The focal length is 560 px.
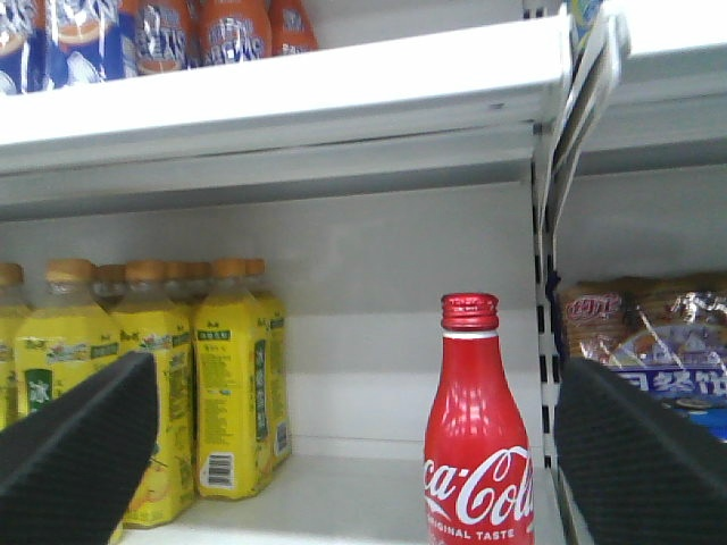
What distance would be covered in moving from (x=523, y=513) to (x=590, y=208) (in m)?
0.360

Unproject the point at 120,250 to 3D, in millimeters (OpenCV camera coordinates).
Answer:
(-306, -5, 703)

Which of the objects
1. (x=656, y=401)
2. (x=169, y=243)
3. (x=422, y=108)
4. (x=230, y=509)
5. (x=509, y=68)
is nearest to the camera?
(x=656, y=401)

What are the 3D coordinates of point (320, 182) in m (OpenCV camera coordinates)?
(-0.045, -0.071, 0.551)

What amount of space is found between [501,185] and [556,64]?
1.186 ft

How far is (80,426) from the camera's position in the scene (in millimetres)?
89

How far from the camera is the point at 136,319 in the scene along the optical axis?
0.473 metres

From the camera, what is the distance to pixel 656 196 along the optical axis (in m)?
0.556

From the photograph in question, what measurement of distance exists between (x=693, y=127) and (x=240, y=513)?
44.4cm

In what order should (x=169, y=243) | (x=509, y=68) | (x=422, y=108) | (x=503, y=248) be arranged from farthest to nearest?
(x=169, y=243), (x=503, y=248), (x=422, y=108), (x=509, y=68)

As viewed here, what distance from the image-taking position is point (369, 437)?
60.9 cm

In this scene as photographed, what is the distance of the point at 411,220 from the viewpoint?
0.614 meters

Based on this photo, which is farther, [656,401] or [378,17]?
[378,17]

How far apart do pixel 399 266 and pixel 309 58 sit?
1.195ft

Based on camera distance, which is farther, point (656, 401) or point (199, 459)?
point (199, 459)

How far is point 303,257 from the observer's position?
0.643 meters

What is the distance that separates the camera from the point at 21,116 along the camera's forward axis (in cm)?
32.3

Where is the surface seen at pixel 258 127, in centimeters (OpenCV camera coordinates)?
(-6.0, -7.0, 31.0)

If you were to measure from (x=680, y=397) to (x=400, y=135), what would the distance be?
320 millimetres

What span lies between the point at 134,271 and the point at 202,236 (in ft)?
0.605

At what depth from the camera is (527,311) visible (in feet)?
1.902

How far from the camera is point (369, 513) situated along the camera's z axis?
47.6 centimetres

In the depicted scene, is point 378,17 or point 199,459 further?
point 378,17
